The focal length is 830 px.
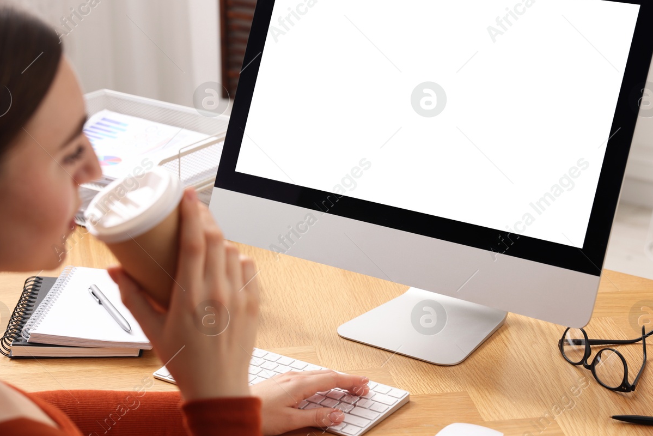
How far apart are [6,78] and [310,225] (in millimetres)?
616

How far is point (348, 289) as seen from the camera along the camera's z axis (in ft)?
4.19

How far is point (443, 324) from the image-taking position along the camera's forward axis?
1.16m

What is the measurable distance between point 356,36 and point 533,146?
0.29 m

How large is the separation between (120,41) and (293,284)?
2.19 meters

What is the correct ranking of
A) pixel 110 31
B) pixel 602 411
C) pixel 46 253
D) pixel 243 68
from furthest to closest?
pixel 110 31
pixel 243 68
pixel 602 411
pixel 46 253

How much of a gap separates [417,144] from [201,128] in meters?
0.64

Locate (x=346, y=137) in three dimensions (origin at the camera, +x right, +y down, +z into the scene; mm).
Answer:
(27, -110, 1124)

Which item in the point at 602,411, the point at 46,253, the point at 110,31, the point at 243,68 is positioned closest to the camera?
the point at 46,253

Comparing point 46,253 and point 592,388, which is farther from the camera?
point 592,388

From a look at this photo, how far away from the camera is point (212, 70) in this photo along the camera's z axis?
3505mm

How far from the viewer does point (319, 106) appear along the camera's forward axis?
3.76 feet

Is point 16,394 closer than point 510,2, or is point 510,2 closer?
point 16,394

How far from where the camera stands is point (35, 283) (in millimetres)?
1240

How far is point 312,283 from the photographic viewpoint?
51.1 inches

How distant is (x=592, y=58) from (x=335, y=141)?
35 centimetres

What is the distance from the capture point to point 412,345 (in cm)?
111

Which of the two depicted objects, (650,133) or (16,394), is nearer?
(16,394)

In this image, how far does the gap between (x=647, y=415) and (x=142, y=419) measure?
0.57 meters

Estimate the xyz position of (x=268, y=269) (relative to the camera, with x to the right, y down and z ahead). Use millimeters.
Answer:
(-94, 83, 1341)

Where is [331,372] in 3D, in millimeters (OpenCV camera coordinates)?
(6, 184, 990)

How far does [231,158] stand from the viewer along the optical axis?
121 cm

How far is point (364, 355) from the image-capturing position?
1095 mm
